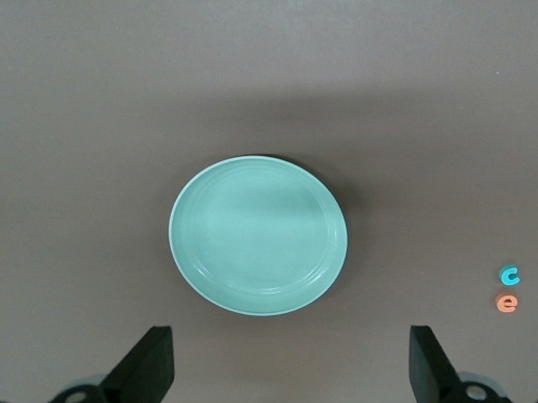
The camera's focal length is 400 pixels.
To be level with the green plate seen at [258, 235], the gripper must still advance 11.9 in.
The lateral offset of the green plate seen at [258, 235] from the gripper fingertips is 2.3 in to the left.
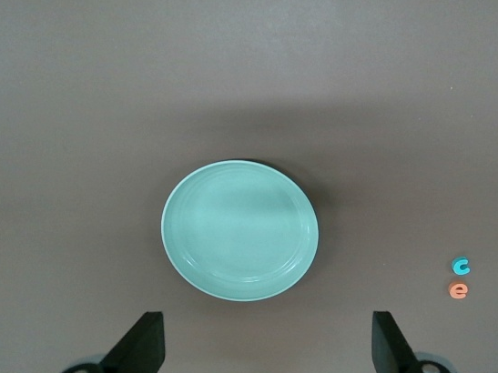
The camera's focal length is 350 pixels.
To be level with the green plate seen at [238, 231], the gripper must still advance 11.9 in.
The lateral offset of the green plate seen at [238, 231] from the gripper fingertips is 2.4 in to the left.
